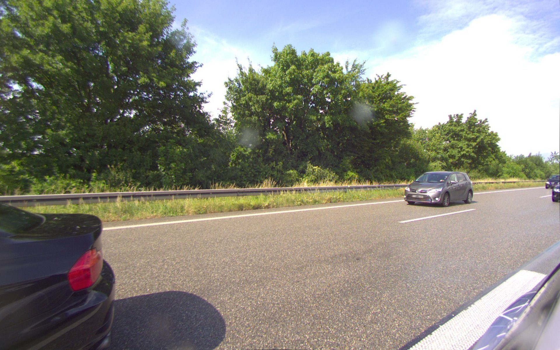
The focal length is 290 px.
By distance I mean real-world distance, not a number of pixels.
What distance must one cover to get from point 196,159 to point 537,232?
40.9ft

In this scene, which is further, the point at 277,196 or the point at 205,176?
the point at 205,176

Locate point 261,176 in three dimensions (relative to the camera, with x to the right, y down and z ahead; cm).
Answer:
(-80, 24, 1622)

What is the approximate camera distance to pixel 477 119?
3448 centimetres

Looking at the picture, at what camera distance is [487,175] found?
35654 mm

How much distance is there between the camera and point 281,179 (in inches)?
688

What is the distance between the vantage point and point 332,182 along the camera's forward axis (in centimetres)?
1866

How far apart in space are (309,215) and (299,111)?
9.54 metres

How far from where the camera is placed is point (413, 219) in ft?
30.0

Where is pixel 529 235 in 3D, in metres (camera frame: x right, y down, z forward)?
(6.06, 1.46, 6.92)

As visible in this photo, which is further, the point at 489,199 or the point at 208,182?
the point at 489,199

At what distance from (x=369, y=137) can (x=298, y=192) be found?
12057 millimetres

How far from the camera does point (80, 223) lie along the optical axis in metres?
8.08

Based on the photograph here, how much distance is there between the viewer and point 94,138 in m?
12.1

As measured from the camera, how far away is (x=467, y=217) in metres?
9.67

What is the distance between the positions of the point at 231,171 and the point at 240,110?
14.3ft

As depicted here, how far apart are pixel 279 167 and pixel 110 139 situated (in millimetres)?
9054

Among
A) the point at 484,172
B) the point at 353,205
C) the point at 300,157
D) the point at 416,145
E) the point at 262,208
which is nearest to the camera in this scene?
the point at 262,208

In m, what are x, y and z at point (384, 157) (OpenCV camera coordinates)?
(8.82, -1.14, 23.60)

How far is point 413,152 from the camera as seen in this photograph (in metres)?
27.8

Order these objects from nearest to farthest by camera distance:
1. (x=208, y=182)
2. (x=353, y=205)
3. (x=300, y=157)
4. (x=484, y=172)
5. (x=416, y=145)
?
1. (x=353, y=205)
2. (x=208, y=182)
3. (x=300, y=157)
4. (x=416, y=145)
5. (x=484, y=172)

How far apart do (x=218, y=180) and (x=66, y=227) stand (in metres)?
8.00

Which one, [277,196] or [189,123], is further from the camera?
[189,123]
